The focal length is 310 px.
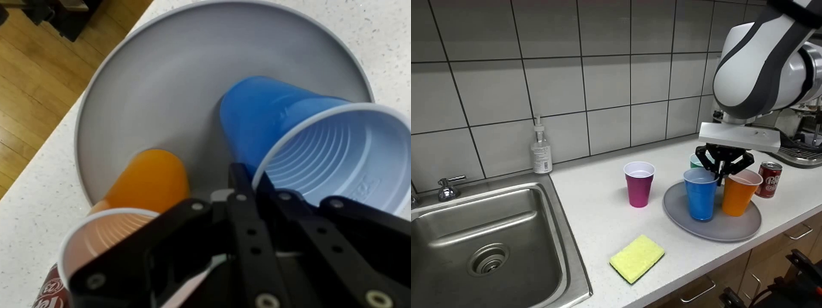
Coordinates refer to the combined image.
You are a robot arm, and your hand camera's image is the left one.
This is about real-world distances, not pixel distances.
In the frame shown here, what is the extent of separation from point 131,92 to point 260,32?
0.376ft

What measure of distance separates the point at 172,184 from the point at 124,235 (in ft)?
0.234

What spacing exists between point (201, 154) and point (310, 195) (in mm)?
111

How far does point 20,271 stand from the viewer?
0.338m

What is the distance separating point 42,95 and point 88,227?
3.501 feet

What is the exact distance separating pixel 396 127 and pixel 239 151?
3.13 inches

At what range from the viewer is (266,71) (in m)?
0.263

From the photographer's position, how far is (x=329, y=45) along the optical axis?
0.814ft

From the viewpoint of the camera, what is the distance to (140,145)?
0.282 metres

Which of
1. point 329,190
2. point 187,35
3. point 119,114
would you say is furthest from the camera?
point 119,114

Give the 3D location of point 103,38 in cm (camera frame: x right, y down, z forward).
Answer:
(-34.8, -39.5, 103.9)

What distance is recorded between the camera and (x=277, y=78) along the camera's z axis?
267 millimetres

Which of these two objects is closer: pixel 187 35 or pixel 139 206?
pixel 139 206

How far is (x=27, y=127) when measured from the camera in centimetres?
115.1

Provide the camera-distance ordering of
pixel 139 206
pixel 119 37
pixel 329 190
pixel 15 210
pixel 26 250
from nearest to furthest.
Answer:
pixel 139 206 → pixel 329 190 → pixel 15 210 → pixel 26 250 → pixel 119 37

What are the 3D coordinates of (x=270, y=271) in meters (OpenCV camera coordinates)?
(0.016, 0.030, 0.080)

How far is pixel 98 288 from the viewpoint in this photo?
0.264ft

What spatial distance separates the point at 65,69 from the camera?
3.516ft

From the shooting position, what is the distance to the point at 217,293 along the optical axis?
3.26 inches

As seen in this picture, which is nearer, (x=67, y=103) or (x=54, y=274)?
(x=54, y=274)

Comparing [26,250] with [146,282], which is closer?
[146,282]

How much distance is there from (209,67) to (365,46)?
0.129 meters

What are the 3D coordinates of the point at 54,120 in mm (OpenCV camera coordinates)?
(-570, -125, 1150)
